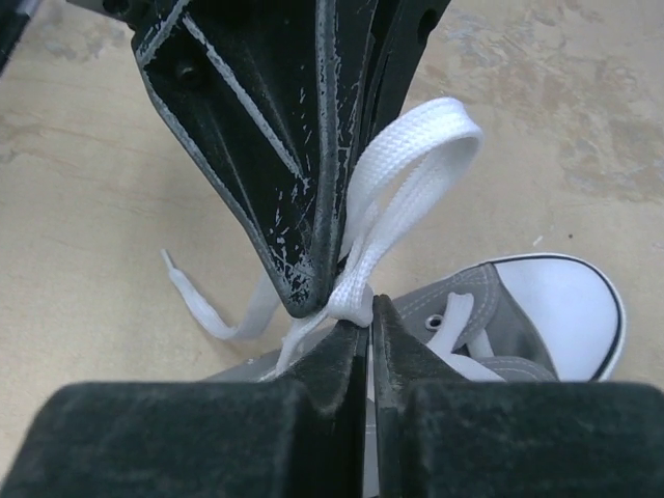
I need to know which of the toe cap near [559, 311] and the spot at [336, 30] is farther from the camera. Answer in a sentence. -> As for the toe cap near [559, 311] and the spot at [336, 30], the farther away is the toe cap near [559, 311].
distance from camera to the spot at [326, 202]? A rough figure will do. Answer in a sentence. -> The spot at [326, 202] appears at a camera distance of 4 inches.
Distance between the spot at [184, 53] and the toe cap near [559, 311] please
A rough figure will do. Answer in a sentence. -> The vector from the spot at [184, 53] to the toe cap near [559, 311] has a length of 7 inches.
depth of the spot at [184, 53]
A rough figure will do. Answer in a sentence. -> Seen from the camera, the spot at [184, 53] lies at a depth of 5 inches.
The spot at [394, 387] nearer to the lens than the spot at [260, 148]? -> Yep.
